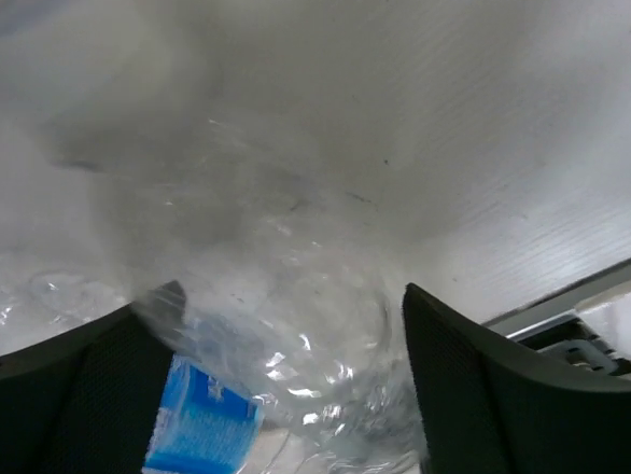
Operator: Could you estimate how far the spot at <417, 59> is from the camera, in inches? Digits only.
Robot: 4.5
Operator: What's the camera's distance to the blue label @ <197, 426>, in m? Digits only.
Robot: 0.166
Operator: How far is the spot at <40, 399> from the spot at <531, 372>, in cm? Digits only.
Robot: 8.6
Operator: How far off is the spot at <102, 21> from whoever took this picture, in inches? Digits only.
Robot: 4.0
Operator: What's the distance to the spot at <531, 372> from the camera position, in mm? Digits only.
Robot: 74
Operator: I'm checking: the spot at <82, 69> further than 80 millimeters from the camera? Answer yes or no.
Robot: Yes.
